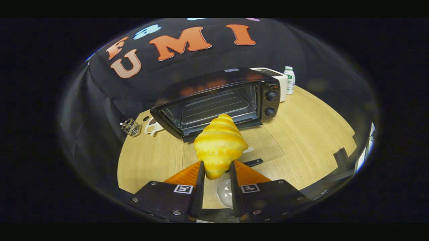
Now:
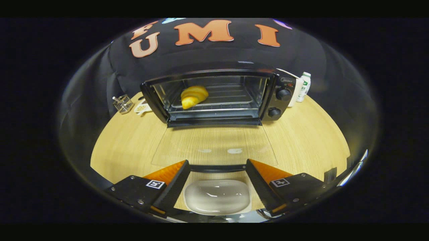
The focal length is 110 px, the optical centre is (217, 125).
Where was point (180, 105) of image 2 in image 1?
[189, 121]
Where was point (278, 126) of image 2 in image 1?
[277, 121]
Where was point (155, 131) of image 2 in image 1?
[173, 146]
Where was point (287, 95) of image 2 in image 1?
[275, 97]
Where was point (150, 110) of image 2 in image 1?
[160, 129]
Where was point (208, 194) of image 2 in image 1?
hidden
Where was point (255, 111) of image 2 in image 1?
[254, 114]
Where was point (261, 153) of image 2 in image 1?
[269, 147]
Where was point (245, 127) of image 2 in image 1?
[249, 128]
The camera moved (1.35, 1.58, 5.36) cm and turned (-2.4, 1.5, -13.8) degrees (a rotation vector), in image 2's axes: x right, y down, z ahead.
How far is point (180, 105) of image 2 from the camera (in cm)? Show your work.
Same point in image 1: (189, 121)
Lens distortion: small
With the camera's turn undone = (189, 121) rotated by (2.4, -1.5, 13.8) degrees = (188, 109)
Shift in x = 188 − 180 = 8 px, too small to triangulate
Estimated depth ≈ 32.7 cm
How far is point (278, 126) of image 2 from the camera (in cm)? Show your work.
Same point in image 1: (277, 121)
Lens distortion: too large to triangulate
Estimated depth ≈ 32.2 cm
